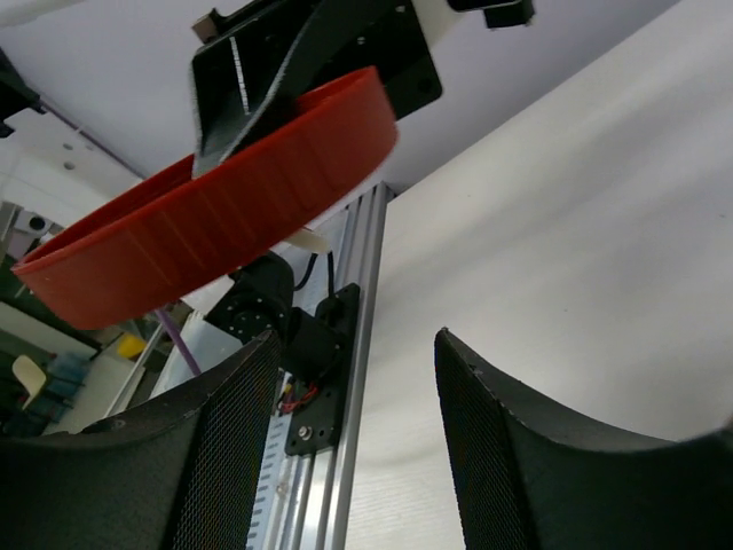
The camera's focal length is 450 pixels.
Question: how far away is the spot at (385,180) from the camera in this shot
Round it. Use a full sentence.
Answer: The estimated depth of the spot at (385,180) from the camera is 67 cm.

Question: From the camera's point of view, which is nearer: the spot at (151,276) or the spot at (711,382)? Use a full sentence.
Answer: Of the spot at (151,276) and the spot at (711,382), the one in front from the camera's view is the spot at (151,276).

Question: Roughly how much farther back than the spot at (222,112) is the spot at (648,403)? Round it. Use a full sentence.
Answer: The depth offset of the spot at (648,403) relative to the spot at (222,112) is 5 cm.

